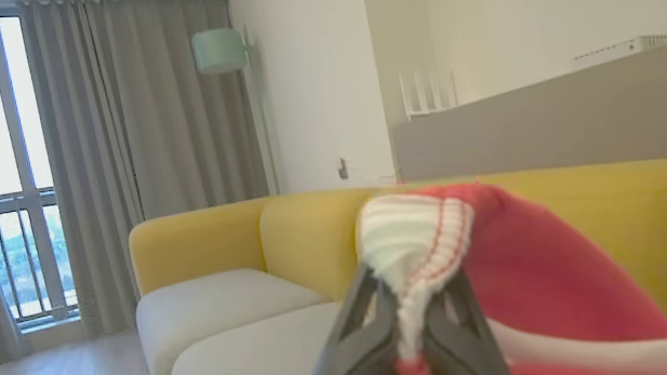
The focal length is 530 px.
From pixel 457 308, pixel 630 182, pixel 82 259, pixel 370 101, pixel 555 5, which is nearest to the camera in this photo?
pixel 457 308

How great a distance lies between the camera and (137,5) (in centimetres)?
356.3

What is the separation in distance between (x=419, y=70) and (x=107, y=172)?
221.9 cm

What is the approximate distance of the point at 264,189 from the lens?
12.345ft

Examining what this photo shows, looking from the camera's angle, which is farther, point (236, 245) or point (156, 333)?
point (236, 245)

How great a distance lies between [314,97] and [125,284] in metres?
1.767

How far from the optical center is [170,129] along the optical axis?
357.9 centimetres

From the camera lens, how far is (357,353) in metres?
0.074

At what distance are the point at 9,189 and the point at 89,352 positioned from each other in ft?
3.793

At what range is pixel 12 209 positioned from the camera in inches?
133.60

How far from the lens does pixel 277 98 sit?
3185 millimetres

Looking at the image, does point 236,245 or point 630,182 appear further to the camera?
point 236,245

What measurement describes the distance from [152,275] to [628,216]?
236.8 cm

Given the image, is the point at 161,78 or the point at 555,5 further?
the point at 161,78

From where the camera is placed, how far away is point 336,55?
7.567 feet

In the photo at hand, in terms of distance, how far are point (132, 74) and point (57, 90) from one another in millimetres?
426

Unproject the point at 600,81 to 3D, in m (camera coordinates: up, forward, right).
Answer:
(0.230, 1.081, 0.571)

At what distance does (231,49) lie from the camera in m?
3.230

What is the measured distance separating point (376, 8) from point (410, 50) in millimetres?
197

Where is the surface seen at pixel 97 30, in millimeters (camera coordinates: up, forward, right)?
(955, 3477, -1425)

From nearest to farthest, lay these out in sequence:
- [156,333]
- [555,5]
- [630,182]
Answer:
[630,182], [555,5], [156,333]

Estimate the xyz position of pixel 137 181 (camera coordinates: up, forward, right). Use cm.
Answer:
(3.6, 349.4, -120.8)

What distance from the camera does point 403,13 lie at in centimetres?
203.8
